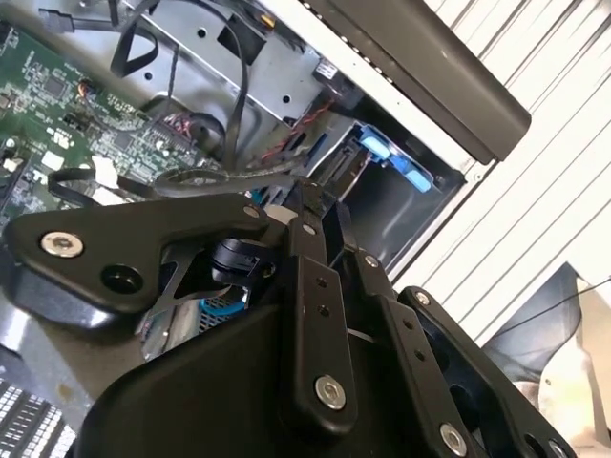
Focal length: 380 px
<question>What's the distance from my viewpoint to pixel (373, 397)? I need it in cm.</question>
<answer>It's 7.7 cm away.</answer>
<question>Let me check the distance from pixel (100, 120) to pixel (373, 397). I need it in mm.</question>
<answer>About 305 mm apart.</answer>
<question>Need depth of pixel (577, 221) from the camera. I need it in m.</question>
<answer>0.431 m, roughly.</answer>
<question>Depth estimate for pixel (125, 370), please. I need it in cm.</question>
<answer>It's 6.4 cm away.</answer>
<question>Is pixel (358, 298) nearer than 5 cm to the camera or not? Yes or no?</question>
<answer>no</answer>
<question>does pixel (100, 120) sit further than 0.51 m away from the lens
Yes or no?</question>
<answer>no</answer>
